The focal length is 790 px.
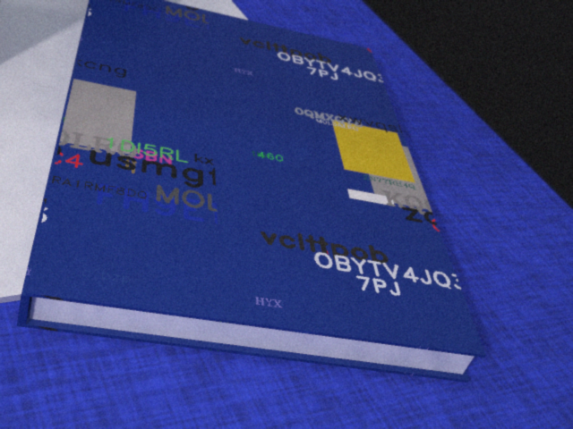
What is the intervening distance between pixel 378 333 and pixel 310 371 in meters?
0.020

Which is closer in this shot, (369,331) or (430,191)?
(369,331)

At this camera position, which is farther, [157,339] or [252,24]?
[252,24]

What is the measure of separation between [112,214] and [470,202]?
14.4 cm

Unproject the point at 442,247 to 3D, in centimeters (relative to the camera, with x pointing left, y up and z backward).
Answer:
(-4.8, -1.0, -24.5)

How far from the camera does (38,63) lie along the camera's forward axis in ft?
0.920

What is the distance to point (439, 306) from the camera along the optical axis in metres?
0.222

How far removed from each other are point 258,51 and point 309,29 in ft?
0.237

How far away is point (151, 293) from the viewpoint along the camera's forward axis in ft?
0.634

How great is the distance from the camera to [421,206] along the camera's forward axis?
0.852 feet

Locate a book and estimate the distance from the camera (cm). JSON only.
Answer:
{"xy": [240, 201], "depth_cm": 23.3}

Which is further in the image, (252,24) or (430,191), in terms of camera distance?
(252,24)

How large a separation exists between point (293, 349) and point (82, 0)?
0.193 meters

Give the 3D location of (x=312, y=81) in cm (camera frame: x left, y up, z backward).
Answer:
(-1.0, 5.1, -30.5)

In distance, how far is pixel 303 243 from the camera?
22.6 centimetres

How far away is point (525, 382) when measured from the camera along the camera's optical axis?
22.9 centimetres

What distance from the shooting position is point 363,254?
0.230 m

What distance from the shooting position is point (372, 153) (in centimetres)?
27.7
